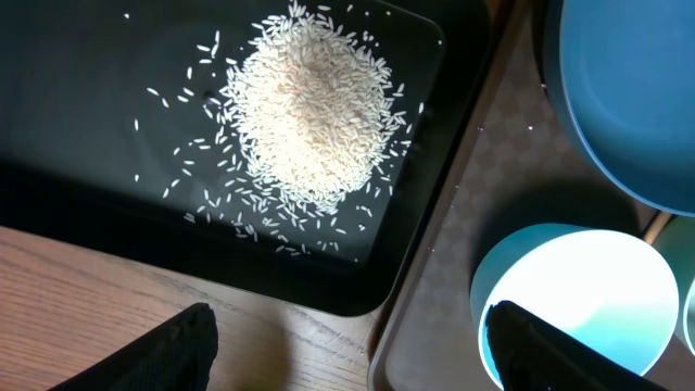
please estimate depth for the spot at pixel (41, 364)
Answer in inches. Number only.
9.8
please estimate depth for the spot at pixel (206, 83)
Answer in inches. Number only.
8.0
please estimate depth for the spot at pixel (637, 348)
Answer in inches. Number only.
9.0
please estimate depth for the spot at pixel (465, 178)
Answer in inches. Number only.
8.9
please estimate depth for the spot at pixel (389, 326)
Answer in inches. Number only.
9.9
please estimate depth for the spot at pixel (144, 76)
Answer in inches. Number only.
7.9
